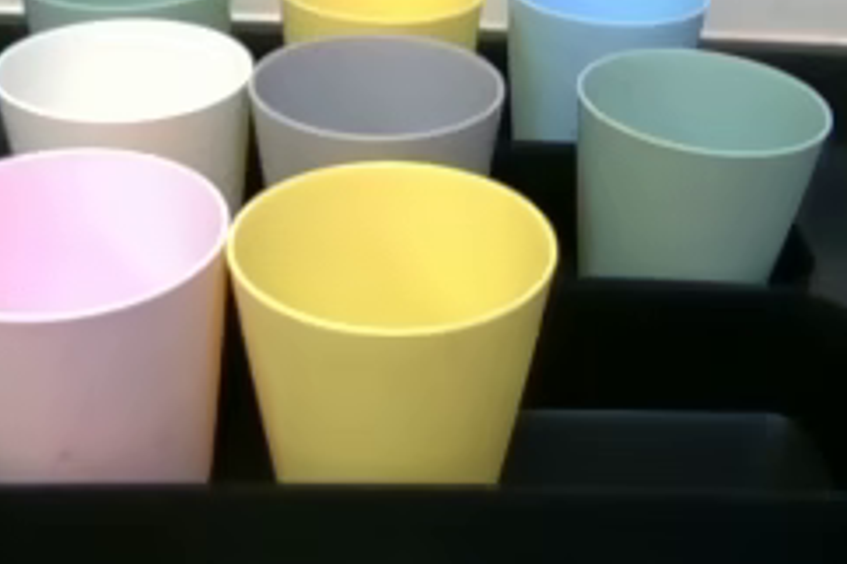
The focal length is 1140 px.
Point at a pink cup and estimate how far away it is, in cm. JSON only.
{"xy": [54, 246], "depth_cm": 28.0}
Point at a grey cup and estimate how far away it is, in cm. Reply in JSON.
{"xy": [365, 99], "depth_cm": 36.9}
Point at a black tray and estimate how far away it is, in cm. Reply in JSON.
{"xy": [722, 450], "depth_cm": 34.0}
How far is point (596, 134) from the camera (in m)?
0.341
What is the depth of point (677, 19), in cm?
40.3
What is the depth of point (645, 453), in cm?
33.7
